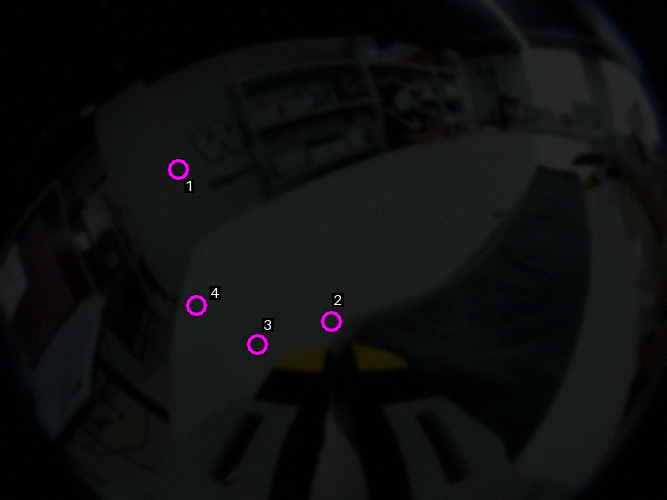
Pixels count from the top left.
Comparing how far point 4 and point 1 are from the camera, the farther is point 1.
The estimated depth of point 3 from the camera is 6.4 in.
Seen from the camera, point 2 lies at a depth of 6.7 in.
